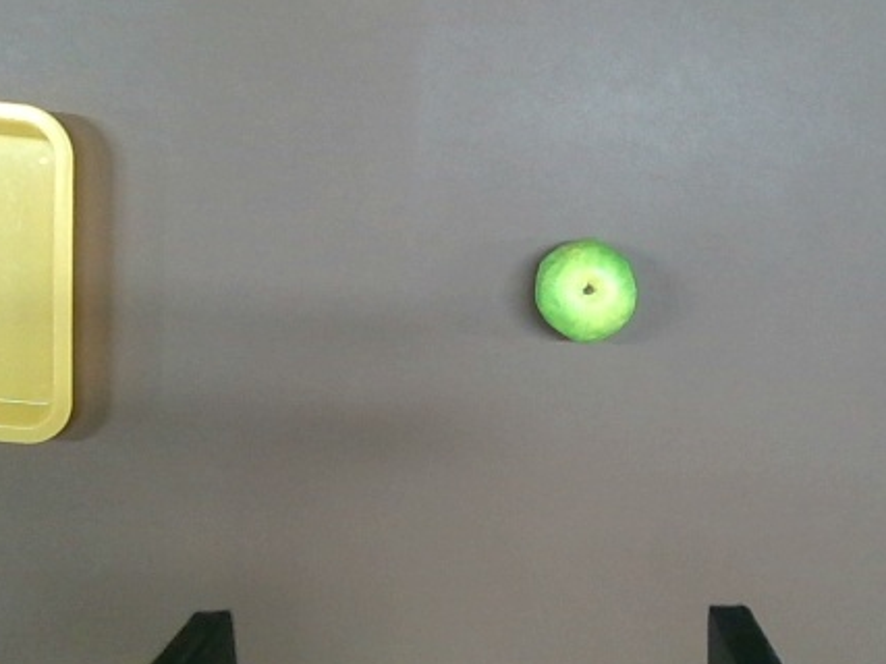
### Relative to the hand, does the bright green round apple fall on the left or right?
Right

### I'm the arm. In my wrist camera, how far is the bright green round apple above or below where I'm pointing? A rough figure will do.
0.05 m up

### How far forward is the bright green round apple, measured from the fingertips along where the gripper points? A rough figure will do.
0.43 m

